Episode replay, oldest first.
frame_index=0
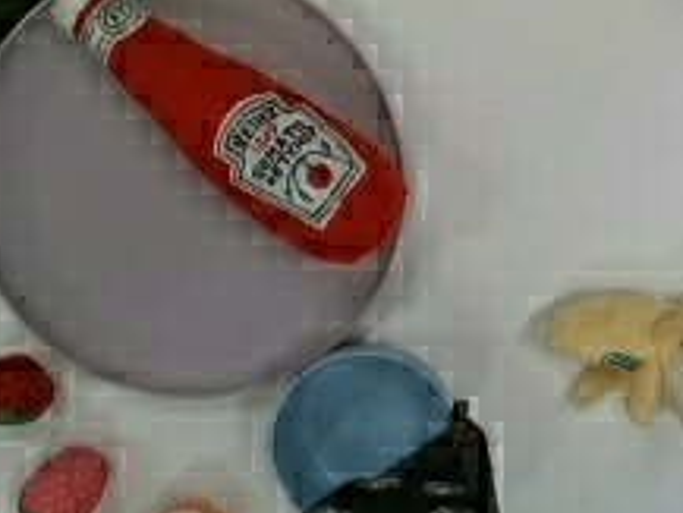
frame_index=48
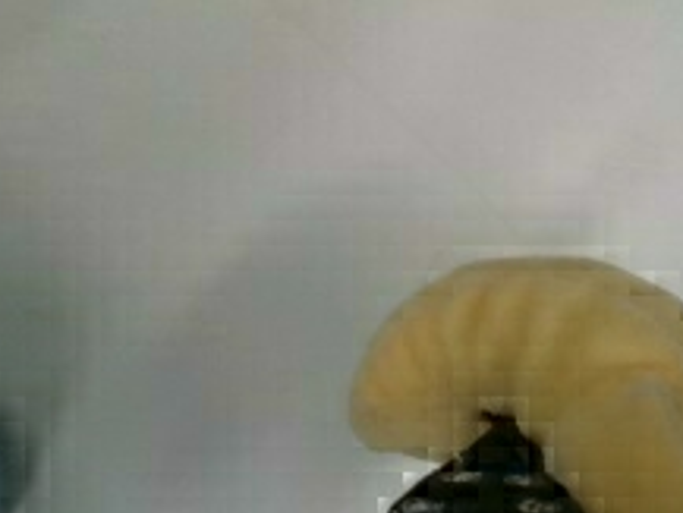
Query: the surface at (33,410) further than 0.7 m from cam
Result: no
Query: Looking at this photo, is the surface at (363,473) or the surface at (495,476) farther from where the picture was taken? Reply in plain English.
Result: The surface at (363,473) is the more distant one.
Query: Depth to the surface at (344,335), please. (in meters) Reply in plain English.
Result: 0.271 m or so.
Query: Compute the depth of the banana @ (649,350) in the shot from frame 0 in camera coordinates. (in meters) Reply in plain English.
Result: Roughly 0.555 m from the viewpoint.
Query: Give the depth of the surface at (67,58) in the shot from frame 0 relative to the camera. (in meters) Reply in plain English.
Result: 0.589 m.
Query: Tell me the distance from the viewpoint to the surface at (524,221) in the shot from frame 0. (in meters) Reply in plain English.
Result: 0.574 m or so.
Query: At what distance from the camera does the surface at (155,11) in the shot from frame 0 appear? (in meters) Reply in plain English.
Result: 0.574 m from the camera.
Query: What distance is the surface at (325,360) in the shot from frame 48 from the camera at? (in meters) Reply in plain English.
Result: 0.272 m, roughly.
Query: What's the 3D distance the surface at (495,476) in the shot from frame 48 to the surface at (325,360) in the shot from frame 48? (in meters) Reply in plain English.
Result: Best guess: 0.128 m.
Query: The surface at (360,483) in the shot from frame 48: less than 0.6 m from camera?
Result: yes
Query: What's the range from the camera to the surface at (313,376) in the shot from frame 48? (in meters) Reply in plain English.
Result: About 0.273 m.
